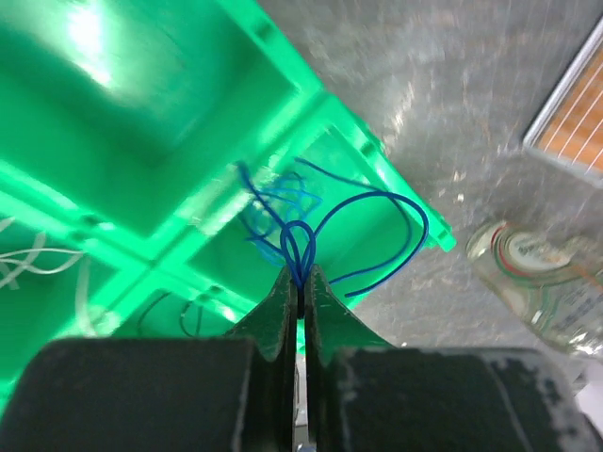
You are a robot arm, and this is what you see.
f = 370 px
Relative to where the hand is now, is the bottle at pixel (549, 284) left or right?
right
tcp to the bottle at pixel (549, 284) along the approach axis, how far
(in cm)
7.0 centimeters
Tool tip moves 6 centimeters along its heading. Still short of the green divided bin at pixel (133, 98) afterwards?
yep
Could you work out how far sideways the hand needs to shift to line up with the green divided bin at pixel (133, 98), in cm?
left: 9.6 centimeters
